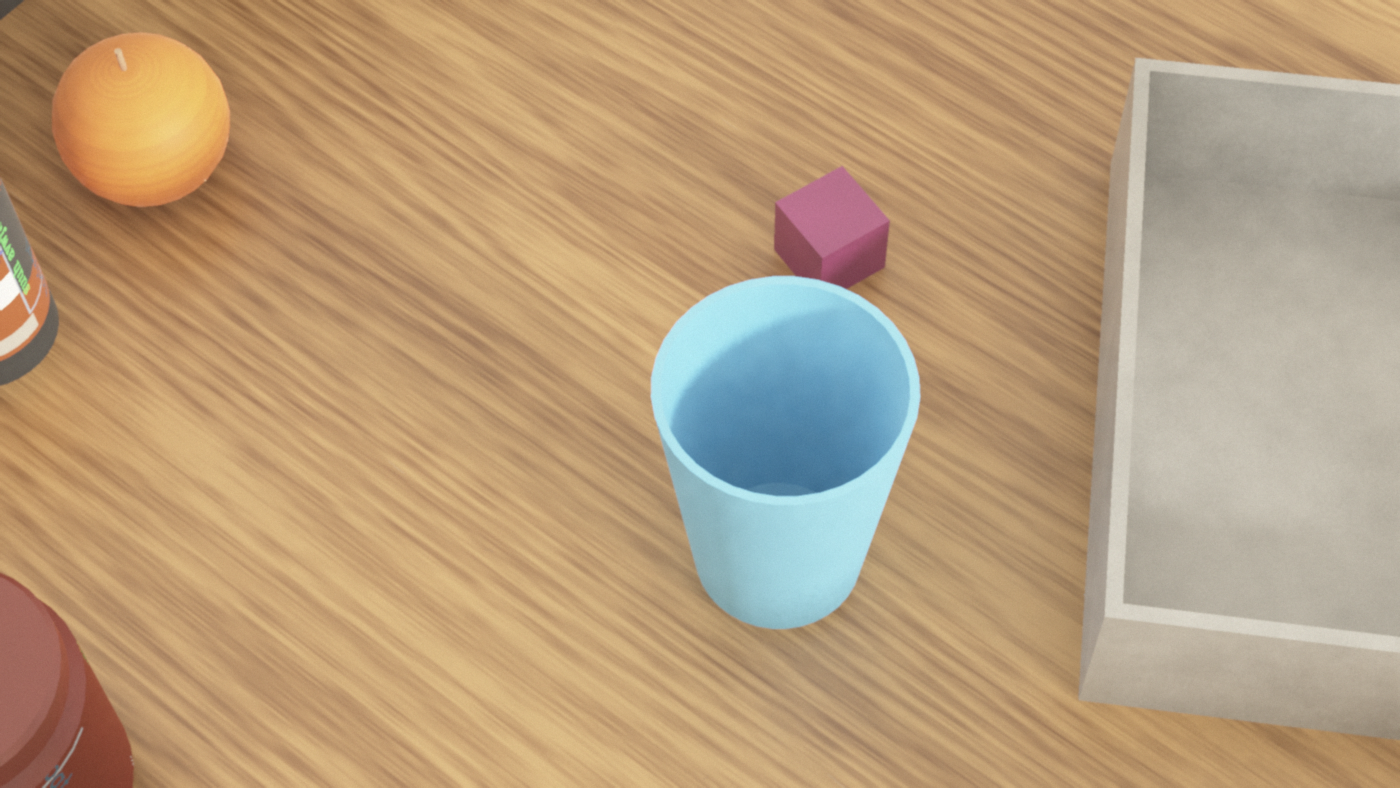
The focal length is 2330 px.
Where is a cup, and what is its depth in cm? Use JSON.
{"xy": [783, 429], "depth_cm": 81.3}
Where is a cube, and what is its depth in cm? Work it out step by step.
Position in the image: (831, 231)
Endpoints: (804, 186), (858, 282)
Span in the image = sqrt((858 - 804)^2 + (282 - 186)^2) = 110 px
True span: about 4.2 cm
Depth = focal length * true span / span in the image = 2330 * 4.2 / 110 = 89.0 cm
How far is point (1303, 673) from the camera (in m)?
0.756
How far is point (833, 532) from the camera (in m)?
0.739
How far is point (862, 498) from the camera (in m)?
0.724
